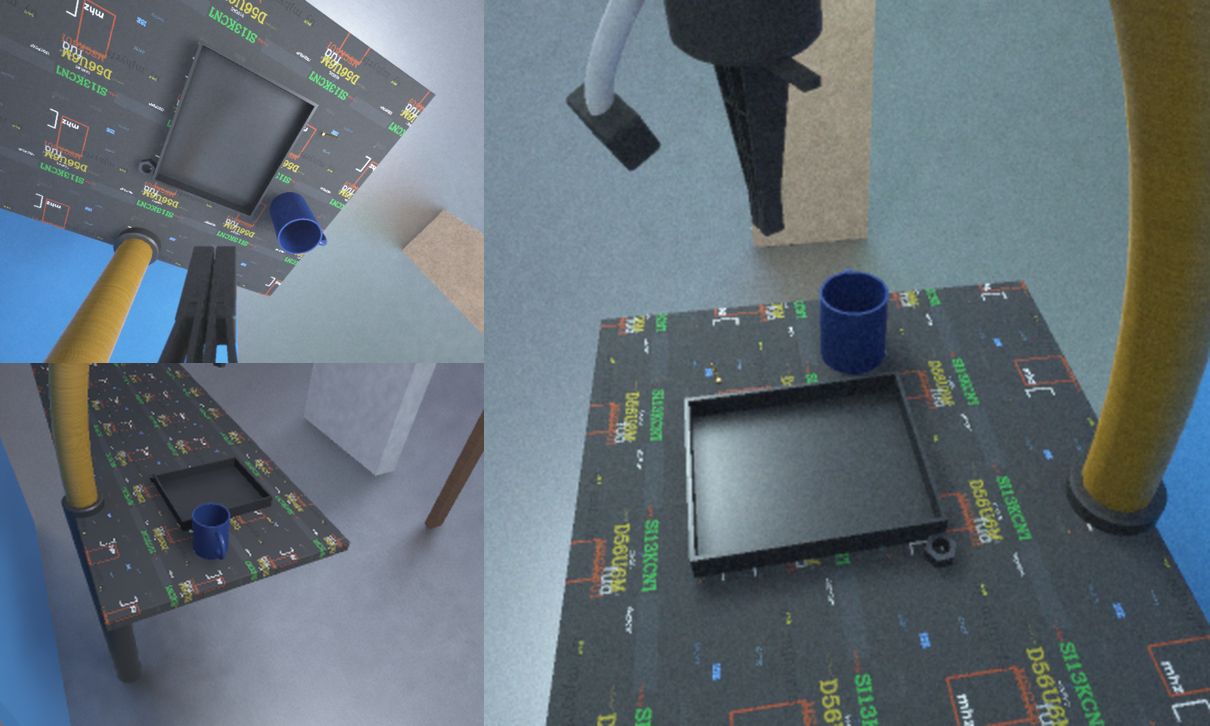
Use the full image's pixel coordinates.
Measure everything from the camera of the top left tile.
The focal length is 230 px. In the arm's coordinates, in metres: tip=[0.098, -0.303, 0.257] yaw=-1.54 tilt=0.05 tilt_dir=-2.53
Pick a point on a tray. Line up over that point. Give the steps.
Tray: at (230, 132)
Where the gripper would land: (227, 125)
Error right in the image ≈ 0.007 m
Error up in the image ≈ -0.011 m
Image right, in the arm's axes = (cos(yaw), sin(yaw)) = (cos(-1.54), sin(-1.54)) = (0.031, -1.000)
Image up, in the arm's axes = (-sin(yaw), cos(yaw)) = (1.000, 0.031)
Move = error right · image right + error up · image up = 0.007 · (0.031, -1.000) + (-0.011) · (1.000, 0.031) = (-0.011, -0.007) m
Target = tip + move = (0.098, -0.303) + (-0.011, -0.007) = (0.087, -0.310) m
Distance to move = √((-0.011)² + (-0.007)²) = 0.013 m
Lined up before moving (within 0.02 m)? 0.013 < 0.02, so yes
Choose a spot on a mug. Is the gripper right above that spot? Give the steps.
Mug: at (296, 232)
Where the gripper would land: (227, 125)
Error right in the image ≈ 0.132 m
Error up in the image ≈ -0.196 m
Image right, in the arm's axes = (cos(yaw), sin(yaw)) = (cos(-1.54), sin(-1.54)) = (0.031, -1.000)
Image up, in the arm's axes = (-sin(yaw), cos(yaw)) = (1.000, 0.031)
Move = error right · image right + error up · image up = 0.132 · (0.031, -1.000) + (-0.196) · (1.000, 0.031) = (-0.192, -0.138) m
Target = tip + move = (0.098, -0.303) + (-0.192, -0.138) = (-0.094, -0.441) m
Distance to move = √((-0.192)² + (-0.138)²) = 0.236 m
Lined up (within 0.02 m)? 0.236 ≥ 0.02, so no
